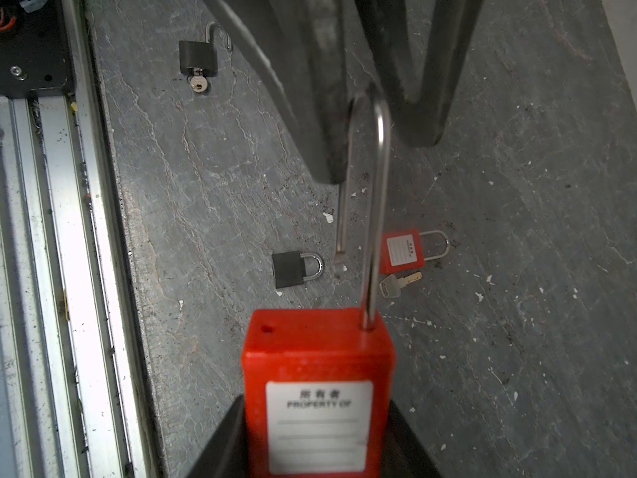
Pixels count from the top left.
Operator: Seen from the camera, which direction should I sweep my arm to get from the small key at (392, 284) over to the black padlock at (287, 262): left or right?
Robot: Left
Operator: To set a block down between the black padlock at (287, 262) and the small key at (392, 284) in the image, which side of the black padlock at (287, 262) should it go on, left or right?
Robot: Right
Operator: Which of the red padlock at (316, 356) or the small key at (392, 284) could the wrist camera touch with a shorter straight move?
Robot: The red padlock
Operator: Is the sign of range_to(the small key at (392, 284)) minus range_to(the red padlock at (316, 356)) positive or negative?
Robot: Positive
